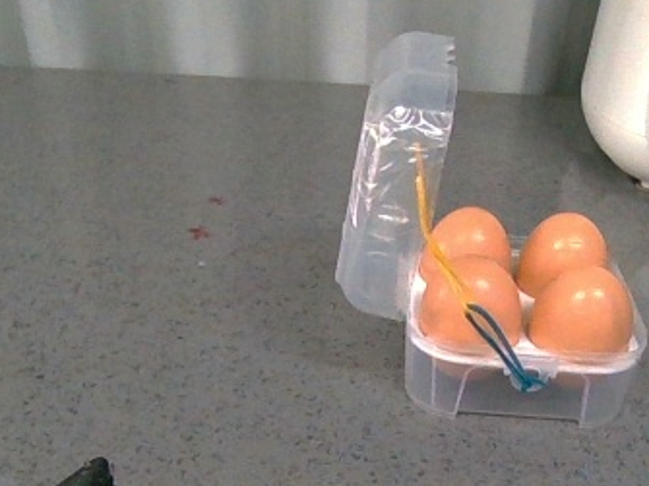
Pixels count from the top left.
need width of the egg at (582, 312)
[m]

0.039 m

